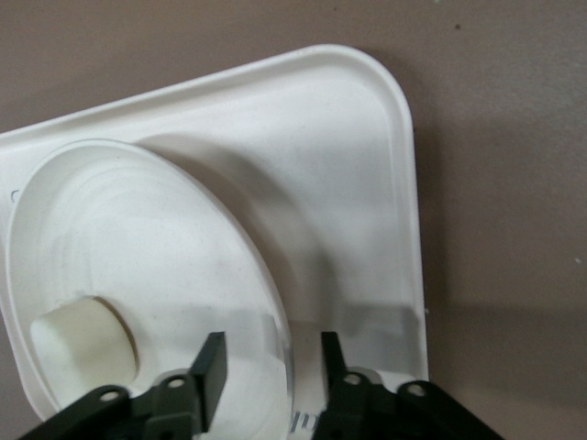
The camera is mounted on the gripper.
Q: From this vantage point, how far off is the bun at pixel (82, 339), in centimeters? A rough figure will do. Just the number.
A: 19
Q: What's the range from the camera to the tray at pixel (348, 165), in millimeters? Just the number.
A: 138
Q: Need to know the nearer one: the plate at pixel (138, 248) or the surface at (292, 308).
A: surface at (292, 308)
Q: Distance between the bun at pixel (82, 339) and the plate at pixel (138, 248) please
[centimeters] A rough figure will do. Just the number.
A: 6
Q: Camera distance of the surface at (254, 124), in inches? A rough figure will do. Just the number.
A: 6
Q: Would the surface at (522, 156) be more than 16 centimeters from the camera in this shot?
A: No
